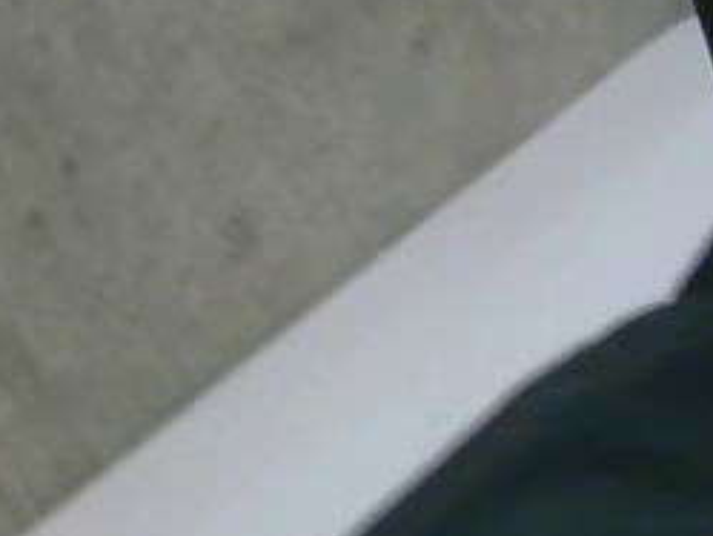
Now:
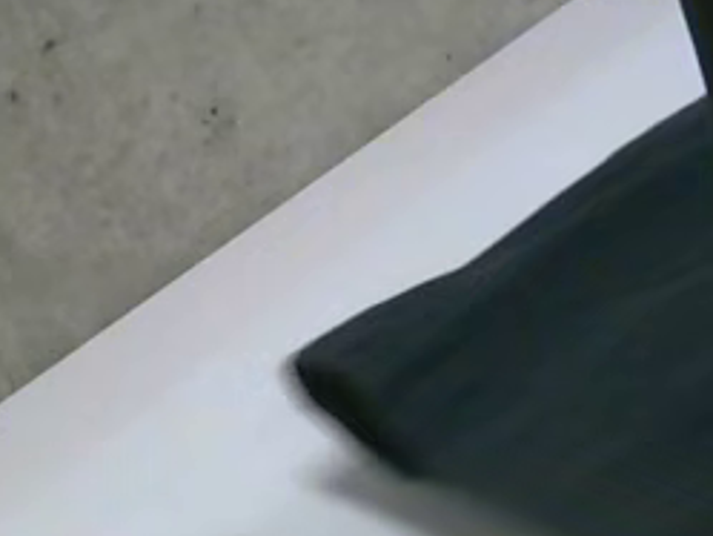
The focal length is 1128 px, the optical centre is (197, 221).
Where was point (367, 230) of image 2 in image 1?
[397, 348]
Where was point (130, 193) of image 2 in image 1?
[154, 309]
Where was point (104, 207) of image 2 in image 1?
[129, 325]
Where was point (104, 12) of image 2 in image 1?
[122, 130]
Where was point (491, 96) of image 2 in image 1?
[512, 198]
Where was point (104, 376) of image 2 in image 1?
[136, 504]
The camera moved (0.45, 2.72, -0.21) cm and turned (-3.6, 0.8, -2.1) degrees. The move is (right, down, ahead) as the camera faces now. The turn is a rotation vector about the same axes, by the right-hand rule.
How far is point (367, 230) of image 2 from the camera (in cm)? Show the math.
Same point in image 1: (397, 348)
Lens distortion: small
With the camera's turn undone = (397, 348) rotated by (3.6, -0.8, 2.1) degrees = (376, 283)
Parallax in y = 283 - 230 = 53 px
Pixels from centre = 283 - 221 = 62 px
Depth = (focal length * move down - pixels from centre * move ahead) / parallax = (1128 * 2.72 - 62 * (-0.21)) / 53 = (3068.16 - (-13.02)) / 53 = 3081.18 / 53 = 58.1 cm
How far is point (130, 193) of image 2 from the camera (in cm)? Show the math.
Same point in image 1: (154, 309)
Lens distortion: small
With the camera's turn undone = (154, 309) rotated by (3.6, -0.8, 2.1) degrees = (136, 236)
Parallax in y = 236 - 193 = 43 px
Pixels from centre = 236 - 221 = 15 px
Depth = (focal length * move down - pixels from centre * move ahead) / parallax = (1128 * 2.72 - 15 * (-0.21)) / 43 = (3068.16 - (-3.15)) / 43 = 3071.31 / 43 = 71.4 cm
